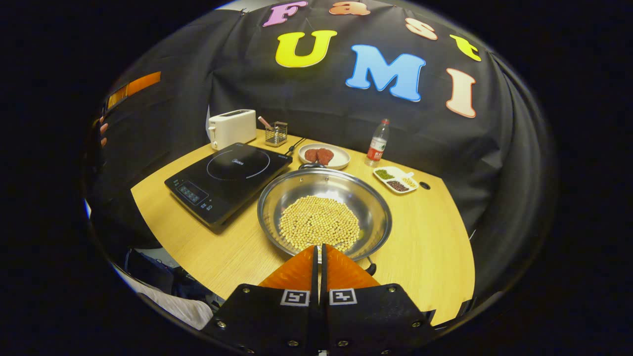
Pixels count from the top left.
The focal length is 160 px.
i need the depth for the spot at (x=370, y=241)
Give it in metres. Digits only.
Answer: 0.276
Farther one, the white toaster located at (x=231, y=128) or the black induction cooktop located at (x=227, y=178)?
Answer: white toaster
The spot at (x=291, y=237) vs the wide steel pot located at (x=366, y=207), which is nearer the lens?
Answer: spot at (x=291, y=237)
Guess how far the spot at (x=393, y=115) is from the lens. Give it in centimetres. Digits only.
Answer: 59.4
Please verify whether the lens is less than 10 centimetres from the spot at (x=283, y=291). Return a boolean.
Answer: True
